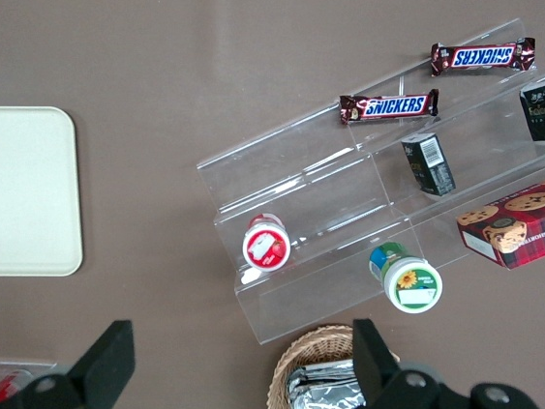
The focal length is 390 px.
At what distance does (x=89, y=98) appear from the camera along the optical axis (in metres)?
0.563

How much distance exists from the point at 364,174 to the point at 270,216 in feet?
0.628

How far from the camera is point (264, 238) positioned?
405 mm

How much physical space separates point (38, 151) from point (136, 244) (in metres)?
0.200

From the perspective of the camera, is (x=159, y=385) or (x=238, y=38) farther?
(x=159, y=385)

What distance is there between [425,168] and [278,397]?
0.409 m

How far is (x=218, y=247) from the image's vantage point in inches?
23.83

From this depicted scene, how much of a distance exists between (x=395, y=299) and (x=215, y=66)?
0.404 m

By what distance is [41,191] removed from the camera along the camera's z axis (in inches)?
23.09

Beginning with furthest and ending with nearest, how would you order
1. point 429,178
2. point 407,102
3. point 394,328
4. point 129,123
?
1. point 394,328
2. point 129,123
3. point 407,102
4. point 429,178

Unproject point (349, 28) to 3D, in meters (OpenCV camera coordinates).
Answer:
(0.112, -0.255, 0.549)

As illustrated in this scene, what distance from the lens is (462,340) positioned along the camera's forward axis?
24.79 inches

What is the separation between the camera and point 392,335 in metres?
0.628

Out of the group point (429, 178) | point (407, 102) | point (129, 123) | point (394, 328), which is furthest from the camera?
point (394, 328)

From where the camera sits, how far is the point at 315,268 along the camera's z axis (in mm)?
540

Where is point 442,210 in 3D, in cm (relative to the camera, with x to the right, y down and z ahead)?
(22.5, 0.8, 51.0)

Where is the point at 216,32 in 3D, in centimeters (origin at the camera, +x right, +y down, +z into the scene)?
(-8.1, -25.0, 54.9)

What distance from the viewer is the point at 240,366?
0.635 meters

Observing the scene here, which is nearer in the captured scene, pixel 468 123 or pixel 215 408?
pixel 468 123

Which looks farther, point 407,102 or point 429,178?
point 407,102

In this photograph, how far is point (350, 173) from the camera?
0.584 meters

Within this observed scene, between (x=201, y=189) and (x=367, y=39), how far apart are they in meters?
0.329

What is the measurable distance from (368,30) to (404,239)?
30.5 cm
